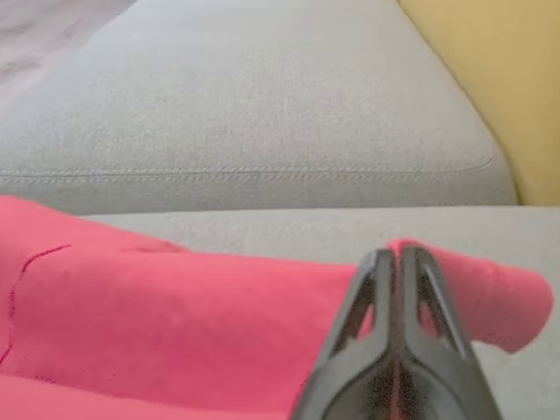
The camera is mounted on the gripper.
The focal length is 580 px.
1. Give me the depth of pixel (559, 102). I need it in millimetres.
518 millimetres
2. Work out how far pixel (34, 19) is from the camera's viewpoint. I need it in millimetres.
2527 millimetres
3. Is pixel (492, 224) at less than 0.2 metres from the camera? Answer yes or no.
no
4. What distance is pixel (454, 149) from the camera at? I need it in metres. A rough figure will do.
0.57 metres
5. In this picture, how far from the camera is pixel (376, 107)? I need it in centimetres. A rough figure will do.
62 centimetres
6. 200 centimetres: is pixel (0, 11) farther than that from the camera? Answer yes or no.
yes
